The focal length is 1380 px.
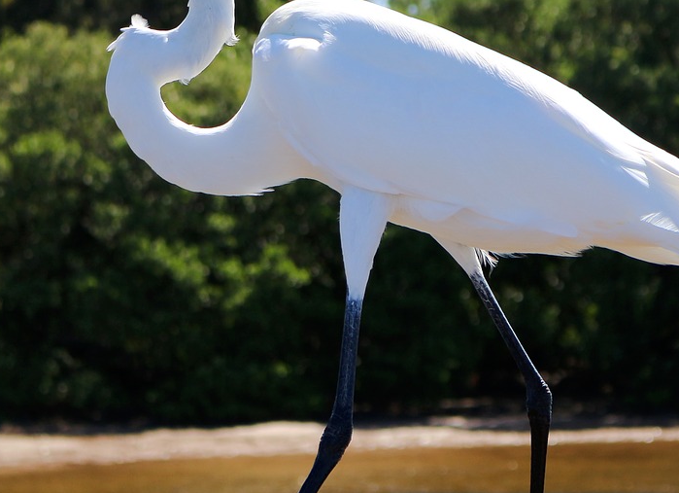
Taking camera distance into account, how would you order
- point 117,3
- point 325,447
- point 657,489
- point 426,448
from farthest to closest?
point 117,3
point 426,448
point 657,489
point 325,447

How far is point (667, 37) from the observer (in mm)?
18793

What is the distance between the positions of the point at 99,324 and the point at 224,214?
7.04ft

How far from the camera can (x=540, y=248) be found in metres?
3.26

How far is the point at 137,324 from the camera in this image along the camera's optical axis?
17.4 metres

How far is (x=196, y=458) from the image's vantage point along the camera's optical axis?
1604 centimetres

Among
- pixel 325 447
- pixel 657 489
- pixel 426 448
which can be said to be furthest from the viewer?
pixel 426 448

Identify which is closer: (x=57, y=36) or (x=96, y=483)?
(x=96, y=483)

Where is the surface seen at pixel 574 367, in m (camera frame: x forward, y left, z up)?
(19.67, -3.36, -1.72)

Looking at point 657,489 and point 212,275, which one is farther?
point 212,275

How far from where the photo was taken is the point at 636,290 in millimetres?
17851

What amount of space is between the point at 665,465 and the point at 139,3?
1662cm

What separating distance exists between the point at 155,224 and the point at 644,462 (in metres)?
6.77

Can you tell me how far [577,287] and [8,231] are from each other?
762 centimetres

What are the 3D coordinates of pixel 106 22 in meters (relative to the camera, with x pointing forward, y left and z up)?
(27.89, 4.67, 4.48)

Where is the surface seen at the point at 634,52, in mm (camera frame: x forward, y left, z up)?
(18603, -4019, 2644)

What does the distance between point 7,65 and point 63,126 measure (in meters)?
1.35

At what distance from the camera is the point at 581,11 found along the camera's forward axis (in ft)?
63.7

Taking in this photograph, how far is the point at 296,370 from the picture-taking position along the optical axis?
708 inches

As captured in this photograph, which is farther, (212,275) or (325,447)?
(212,275)

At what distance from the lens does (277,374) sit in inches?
695

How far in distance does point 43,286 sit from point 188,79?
49.0ft

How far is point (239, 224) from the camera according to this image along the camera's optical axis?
717 inches
